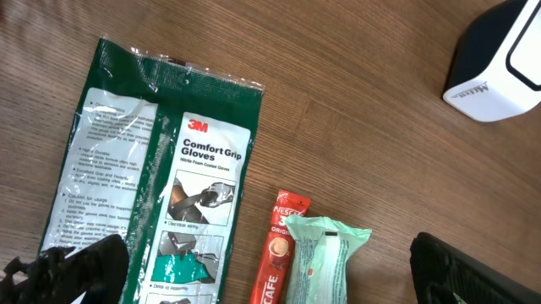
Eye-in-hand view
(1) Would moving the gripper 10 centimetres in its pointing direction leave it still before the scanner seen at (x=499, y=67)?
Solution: Yes
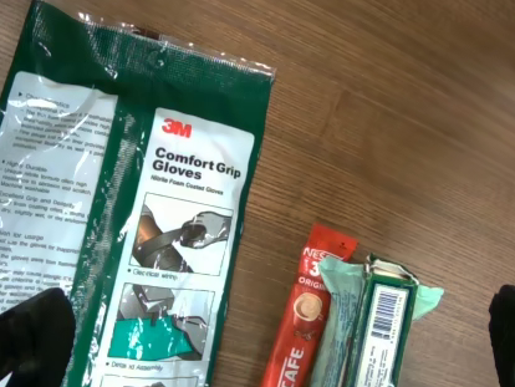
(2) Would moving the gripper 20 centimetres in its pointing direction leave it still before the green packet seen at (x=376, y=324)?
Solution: No
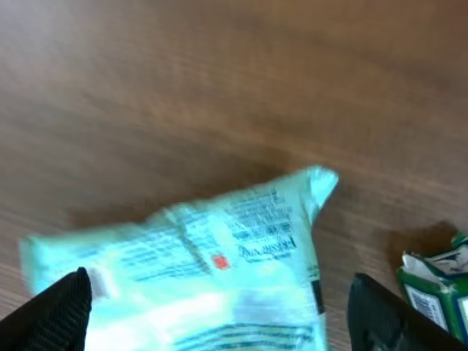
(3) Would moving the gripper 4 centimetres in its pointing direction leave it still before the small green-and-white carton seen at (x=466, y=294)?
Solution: No
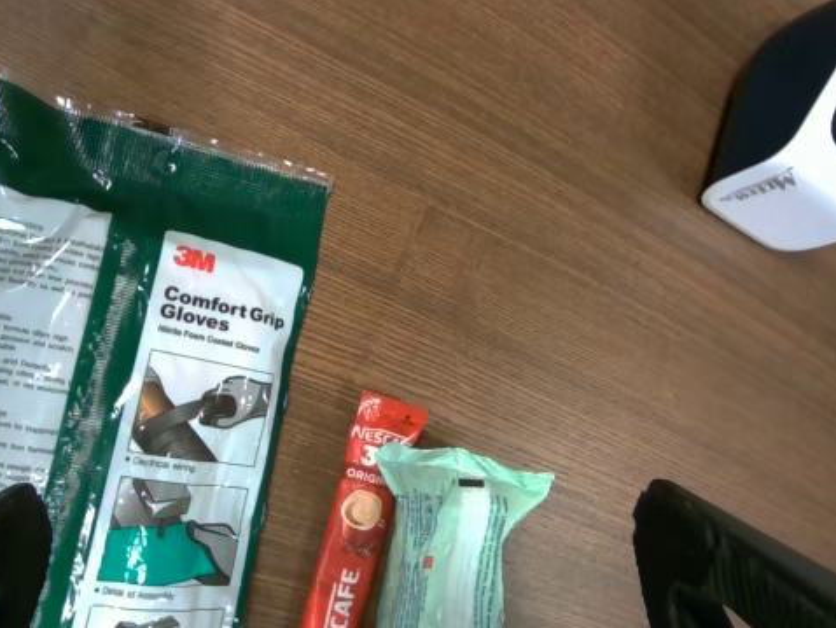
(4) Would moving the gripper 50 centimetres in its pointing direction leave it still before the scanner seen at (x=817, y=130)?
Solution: No
